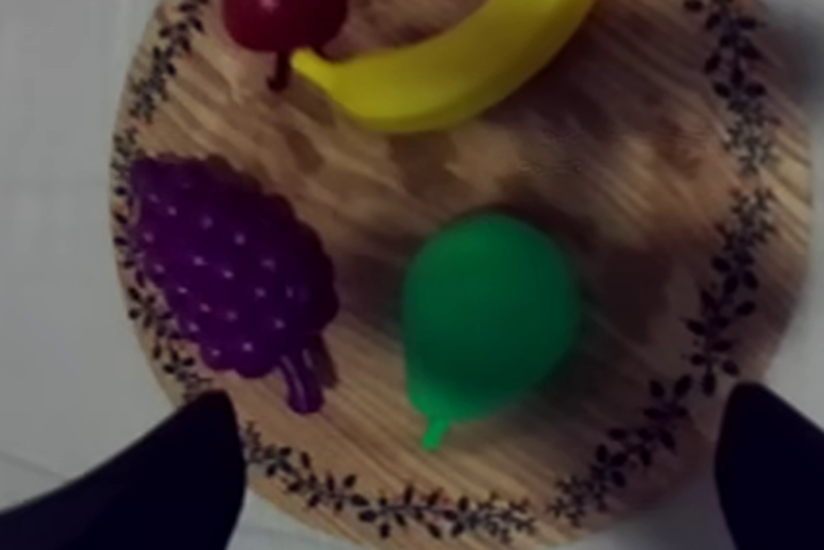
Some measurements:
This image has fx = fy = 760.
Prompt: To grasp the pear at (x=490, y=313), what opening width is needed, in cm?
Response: 6.4 cm

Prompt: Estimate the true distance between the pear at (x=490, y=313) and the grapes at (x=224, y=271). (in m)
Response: 0.104 m

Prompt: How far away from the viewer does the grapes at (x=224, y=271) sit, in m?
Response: 0.269 m

